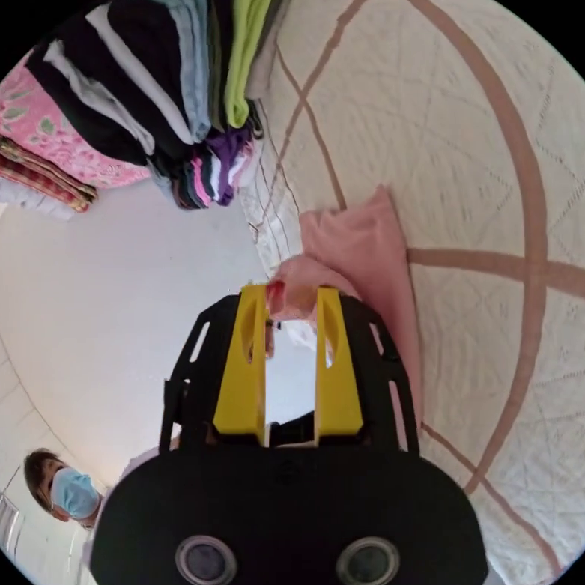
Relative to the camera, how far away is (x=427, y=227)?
0.367ft

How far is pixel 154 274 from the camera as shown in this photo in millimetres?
790

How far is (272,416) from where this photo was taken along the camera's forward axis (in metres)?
0.943

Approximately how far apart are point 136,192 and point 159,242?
277 mm

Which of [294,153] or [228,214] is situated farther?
[228,214]

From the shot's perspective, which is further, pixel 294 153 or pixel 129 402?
pixel 129 402

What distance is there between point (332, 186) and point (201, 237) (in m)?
0.760

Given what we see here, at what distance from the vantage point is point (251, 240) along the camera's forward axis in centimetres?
88.1

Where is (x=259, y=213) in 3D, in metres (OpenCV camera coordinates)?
(-0.120, -0.292, 0.744)

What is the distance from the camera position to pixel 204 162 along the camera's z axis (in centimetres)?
38.7

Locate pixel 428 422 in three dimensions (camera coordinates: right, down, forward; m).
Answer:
(0.142, 0.129, 0.162)

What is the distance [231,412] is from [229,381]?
1.2 cm

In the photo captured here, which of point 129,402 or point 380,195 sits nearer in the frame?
point 380,195

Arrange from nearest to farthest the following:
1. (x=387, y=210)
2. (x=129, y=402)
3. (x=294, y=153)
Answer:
(x=387, y=210) < (x=294, y=153) < (x=129, y=402)

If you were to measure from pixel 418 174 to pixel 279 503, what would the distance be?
15.8 centimetres

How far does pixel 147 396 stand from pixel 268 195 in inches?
40.52

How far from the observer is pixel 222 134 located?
337 mm

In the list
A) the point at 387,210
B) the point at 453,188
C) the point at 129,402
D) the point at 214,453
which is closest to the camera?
the point at 214,453

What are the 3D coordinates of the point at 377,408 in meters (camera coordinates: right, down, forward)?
(0.029, 0.038, 0.060)

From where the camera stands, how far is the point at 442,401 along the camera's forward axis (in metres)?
0.140

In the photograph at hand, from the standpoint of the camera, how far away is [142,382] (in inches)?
31.32

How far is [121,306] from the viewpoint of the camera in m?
0.755

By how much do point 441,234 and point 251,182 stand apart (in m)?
0.681
